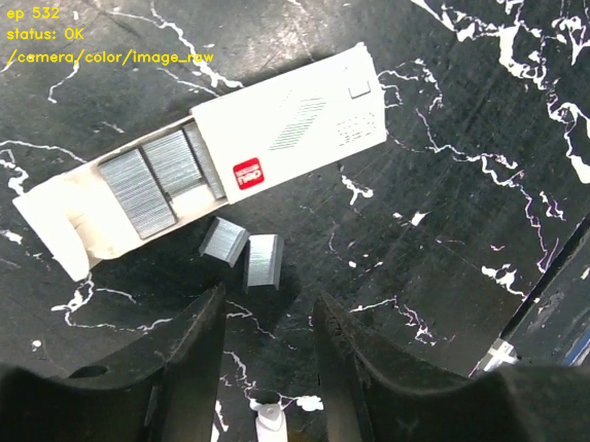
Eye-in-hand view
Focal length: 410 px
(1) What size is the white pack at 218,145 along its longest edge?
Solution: 10.8 cm.
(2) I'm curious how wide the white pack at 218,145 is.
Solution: 2.8 cm.
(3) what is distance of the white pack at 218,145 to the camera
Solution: 11.2 cm.
